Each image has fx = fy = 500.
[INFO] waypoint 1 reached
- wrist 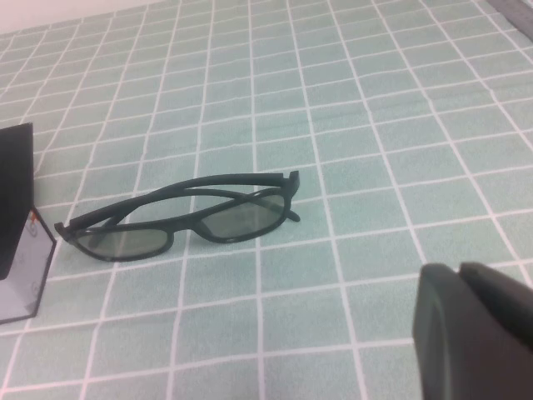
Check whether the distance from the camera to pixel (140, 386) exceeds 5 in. yes
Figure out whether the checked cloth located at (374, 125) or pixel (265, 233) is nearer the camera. pixel (265, 233)
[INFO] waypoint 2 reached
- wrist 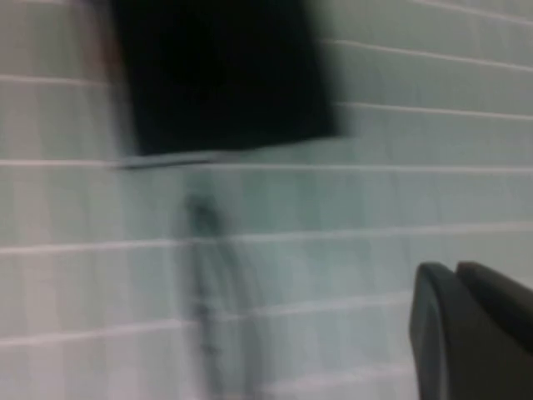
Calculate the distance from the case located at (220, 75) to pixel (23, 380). 8.1 in
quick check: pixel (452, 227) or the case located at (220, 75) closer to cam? the case located at (220, 75)
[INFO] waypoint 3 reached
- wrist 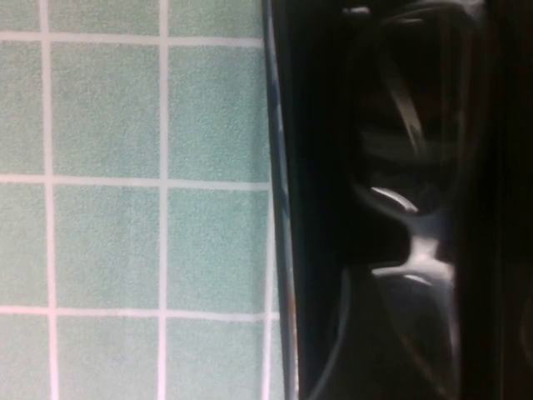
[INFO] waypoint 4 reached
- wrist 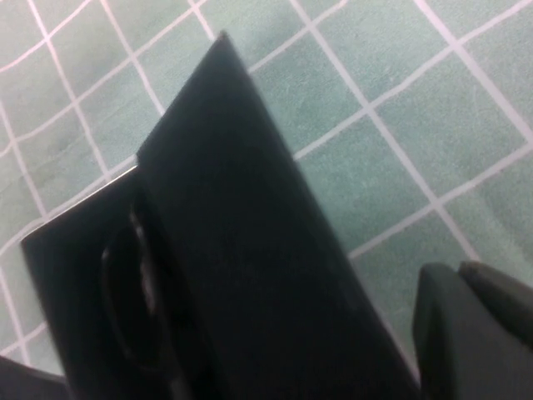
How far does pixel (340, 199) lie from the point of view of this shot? 8.3 in
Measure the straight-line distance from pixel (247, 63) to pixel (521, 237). 5.4 in
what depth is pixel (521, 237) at 7.3 in
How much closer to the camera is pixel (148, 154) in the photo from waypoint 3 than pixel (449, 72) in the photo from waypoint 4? 1.1 in
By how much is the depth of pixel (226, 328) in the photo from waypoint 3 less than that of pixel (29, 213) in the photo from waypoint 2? 3.7 in
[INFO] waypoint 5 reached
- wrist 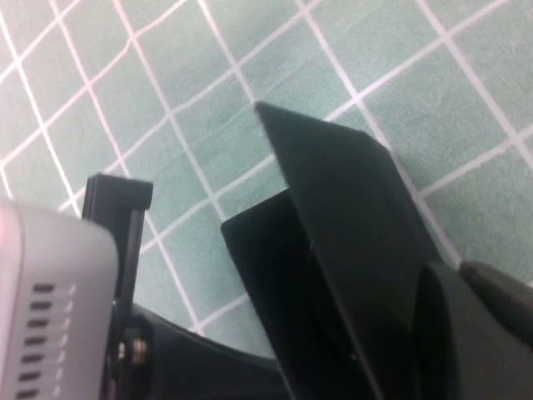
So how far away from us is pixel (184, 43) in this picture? 10.0 in
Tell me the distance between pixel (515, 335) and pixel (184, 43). 8.5 in
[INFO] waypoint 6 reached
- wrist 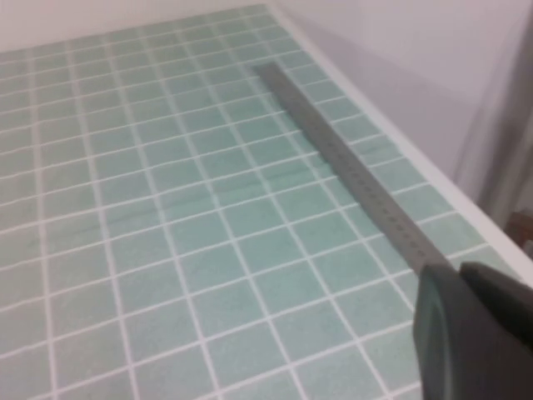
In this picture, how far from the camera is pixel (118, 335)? 13.9 in
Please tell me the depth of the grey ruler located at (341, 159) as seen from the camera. 19.2 in
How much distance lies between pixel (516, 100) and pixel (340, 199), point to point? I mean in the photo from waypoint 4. 3.0 in
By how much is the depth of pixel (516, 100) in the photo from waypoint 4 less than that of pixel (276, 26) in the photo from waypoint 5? 1.4 in
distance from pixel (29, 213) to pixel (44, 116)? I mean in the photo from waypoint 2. 2.3 in
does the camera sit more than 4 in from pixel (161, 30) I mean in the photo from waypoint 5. yes
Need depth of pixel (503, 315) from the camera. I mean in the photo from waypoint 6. 3.7 in
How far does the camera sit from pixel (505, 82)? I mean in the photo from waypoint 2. 19.7 in
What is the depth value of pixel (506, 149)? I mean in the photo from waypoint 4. 7.7 in
